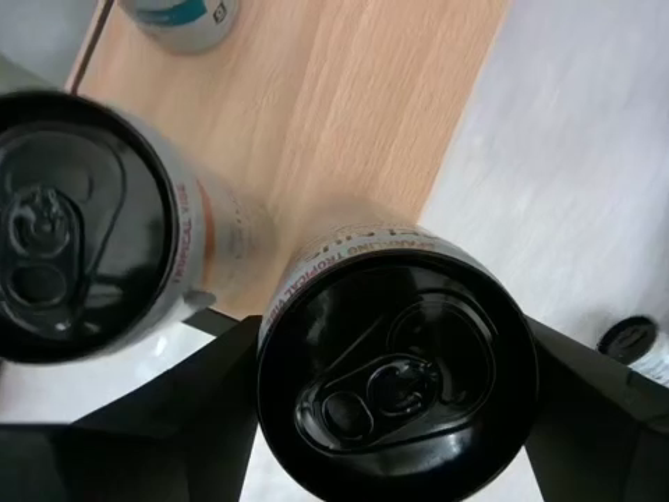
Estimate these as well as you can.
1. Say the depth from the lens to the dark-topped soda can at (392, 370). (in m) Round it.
0.09 m
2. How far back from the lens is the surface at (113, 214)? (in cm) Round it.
8 cm
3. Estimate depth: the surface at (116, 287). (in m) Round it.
0.08 m
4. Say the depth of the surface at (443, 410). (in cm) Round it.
9 cm
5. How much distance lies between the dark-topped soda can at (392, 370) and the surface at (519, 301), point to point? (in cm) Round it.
34 cm
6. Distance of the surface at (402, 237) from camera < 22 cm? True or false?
true
